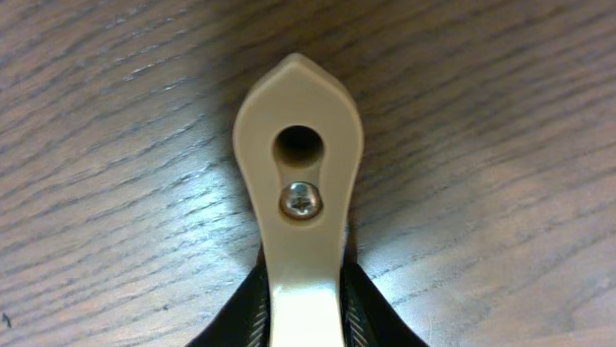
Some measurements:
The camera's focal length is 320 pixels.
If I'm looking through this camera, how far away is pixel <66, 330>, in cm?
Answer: 10.8
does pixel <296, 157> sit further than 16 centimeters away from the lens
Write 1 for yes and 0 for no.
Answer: 0
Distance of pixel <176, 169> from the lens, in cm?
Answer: 8.1
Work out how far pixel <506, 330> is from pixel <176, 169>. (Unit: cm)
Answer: 11.4
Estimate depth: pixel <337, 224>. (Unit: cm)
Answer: 7.7
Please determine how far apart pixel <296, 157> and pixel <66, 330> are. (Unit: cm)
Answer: 10.4
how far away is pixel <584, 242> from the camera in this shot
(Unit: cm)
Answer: 9.0
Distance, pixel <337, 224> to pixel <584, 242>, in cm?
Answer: 7.2
